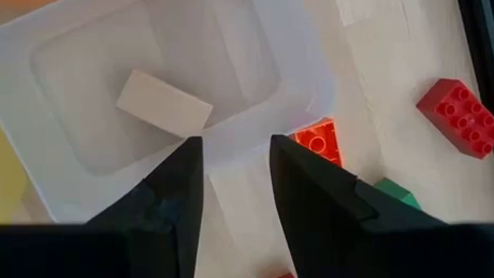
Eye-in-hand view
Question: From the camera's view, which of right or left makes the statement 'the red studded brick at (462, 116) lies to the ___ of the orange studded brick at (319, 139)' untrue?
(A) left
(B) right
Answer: (A) left

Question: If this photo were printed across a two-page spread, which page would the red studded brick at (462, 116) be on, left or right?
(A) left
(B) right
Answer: (B) right

